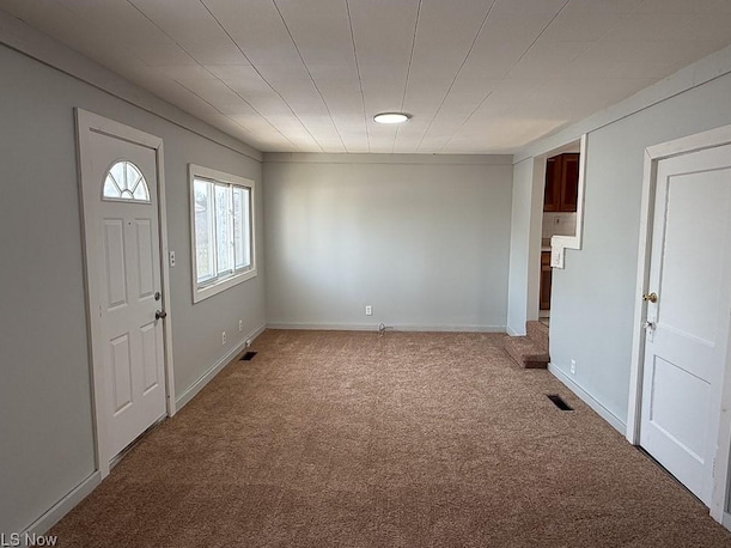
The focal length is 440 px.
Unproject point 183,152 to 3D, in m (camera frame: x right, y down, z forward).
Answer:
(-1.50, -1.00, 3.60)

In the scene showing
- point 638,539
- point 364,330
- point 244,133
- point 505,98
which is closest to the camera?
point 638,539

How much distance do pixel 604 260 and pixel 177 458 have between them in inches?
133

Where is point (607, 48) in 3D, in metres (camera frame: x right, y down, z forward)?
(1.18, -1.10, 2.13)

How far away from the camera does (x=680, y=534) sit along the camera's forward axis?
6.98ft

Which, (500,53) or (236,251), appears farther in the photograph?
(236,251)

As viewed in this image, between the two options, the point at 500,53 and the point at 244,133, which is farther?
the point at 244,133

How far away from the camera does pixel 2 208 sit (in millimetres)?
1846

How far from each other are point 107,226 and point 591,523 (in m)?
3.08

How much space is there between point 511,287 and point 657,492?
355 centimetres

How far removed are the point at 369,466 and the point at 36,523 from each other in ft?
5.54

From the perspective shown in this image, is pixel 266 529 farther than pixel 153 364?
No

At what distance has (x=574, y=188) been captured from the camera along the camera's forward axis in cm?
618

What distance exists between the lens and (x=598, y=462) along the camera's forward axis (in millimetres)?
2759

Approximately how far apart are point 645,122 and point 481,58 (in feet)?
4.51

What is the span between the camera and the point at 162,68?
249 cm

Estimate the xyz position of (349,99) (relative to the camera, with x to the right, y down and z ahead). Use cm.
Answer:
(-11, -124, 310)

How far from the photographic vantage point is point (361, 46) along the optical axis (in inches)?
83.5

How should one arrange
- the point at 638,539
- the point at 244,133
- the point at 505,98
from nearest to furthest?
the point at 638,539 < the point at 505,98 < the point at 244,133

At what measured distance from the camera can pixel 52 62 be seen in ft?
6.86

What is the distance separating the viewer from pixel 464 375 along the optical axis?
171 inches

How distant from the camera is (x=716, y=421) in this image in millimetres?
2252

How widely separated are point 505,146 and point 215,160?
10.6 feet
